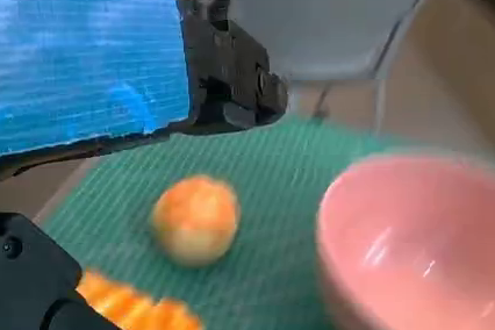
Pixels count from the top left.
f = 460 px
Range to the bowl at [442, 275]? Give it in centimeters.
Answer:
38.6 cm.
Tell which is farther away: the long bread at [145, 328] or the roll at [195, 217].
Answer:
The roll.
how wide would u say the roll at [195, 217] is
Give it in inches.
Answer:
3.0 in.
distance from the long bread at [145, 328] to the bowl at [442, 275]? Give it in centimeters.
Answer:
25.8 cm.
